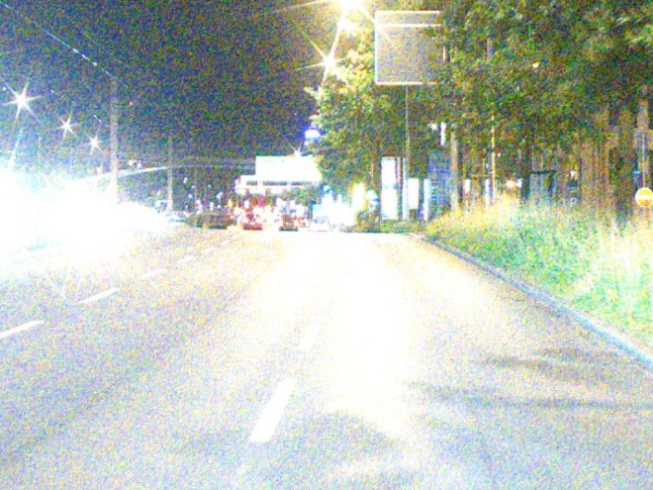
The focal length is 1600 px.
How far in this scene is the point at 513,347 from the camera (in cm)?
1652

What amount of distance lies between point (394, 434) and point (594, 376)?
373 cm

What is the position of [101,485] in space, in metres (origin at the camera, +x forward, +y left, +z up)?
(8.42, 1.16, -1.18)

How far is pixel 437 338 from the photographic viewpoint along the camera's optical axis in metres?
17.1

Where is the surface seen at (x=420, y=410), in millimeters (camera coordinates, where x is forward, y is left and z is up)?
(11301, -667, -1108)

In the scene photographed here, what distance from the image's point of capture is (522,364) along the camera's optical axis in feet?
47.6

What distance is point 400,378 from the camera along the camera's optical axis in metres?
13.4

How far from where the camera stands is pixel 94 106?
261 ft

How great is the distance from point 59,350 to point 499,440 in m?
6.31

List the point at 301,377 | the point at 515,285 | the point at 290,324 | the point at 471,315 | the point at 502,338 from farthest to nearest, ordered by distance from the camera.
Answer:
1. the point at 515,285
2. the point at 471,315
3. the point at 290,324
4. the point at 502,338
5. the point at 301,377

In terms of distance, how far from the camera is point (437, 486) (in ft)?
27.7

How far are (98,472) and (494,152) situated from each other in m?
38.0

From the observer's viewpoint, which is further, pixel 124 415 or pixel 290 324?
pixel 290 324

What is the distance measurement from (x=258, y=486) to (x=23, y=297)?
14.6 meters

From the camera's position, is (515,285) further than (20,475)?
Yes

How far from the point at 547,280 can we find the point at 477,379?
1229 cm

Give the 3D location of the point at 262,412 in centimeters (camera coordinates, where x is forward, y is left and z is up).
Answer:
(1119, 44, -110)

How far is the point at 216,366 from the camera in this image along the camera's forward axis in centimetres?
1415

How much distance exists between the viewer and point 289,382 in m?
12.9

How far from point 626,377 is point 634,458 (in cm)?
425

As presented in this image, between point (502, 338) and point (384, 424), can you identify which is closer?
point (384, 424)

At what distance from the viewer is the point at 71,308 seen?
805 inches

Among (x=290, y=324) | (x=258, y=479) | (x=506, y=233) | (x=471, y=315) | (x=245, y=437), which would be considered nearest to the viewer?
(x=258, y=479)
